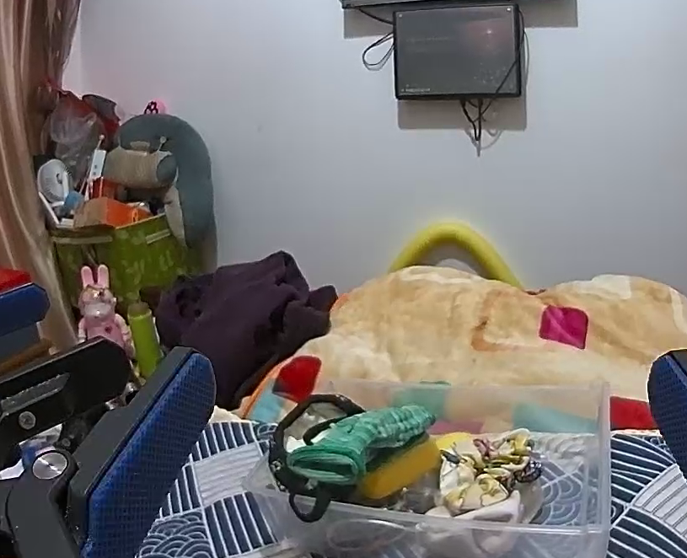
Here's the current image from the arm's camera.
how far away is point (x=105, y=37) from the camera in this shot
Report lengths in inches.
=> 77.1 inches
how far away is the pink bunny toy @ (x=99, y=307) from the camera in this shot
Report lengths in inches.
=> 45.7 inches
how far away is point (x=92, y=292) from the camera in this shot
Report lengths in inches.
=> 45.7 inches
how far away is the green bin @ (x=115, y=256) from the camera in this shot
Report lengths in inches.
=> 64.4 inches
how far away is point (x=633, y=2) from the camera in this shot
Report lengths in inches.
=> 48.3 inches
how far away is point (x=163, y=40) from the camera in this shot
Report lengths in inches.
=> 72.9 inches
